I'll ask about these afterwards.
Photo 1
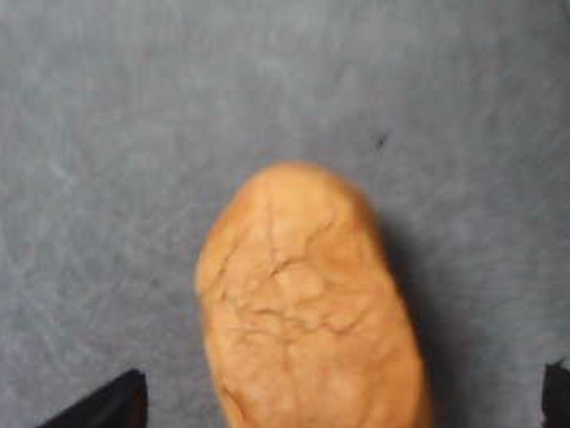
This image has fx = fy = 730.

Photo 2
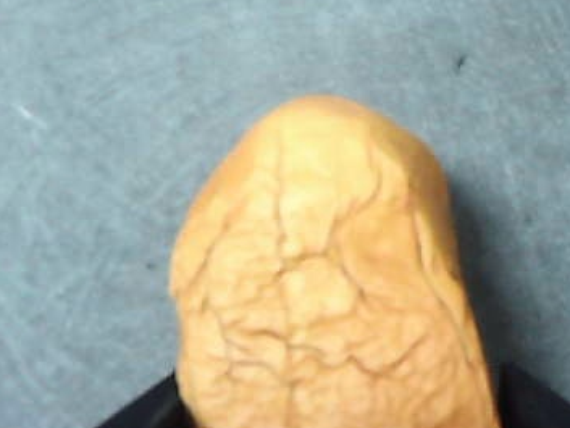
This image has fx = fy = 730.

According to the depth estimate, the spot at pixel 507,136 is 6 inches from the camera.
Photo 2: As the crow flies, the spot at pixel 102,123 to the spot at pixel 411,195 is 4 inches.
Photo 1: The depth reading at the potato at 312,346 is 6 inches.
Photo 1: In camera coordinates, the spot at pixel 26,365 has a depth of 8 inches.
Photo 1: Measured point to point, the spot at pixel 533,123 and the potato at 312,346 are 5 inches apart.
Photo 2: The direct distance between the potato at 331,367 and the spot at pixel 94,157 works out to 4 inches.
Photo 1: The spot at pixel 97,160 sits 9 inches from the camera.
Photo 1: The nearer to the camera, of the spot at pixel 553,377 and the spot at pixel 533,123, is the spot at pixel 553,377.
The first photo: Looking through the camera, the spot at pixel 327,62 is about 10 inches away.
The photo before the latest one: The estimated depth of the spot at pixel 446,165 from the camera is 9 inches.
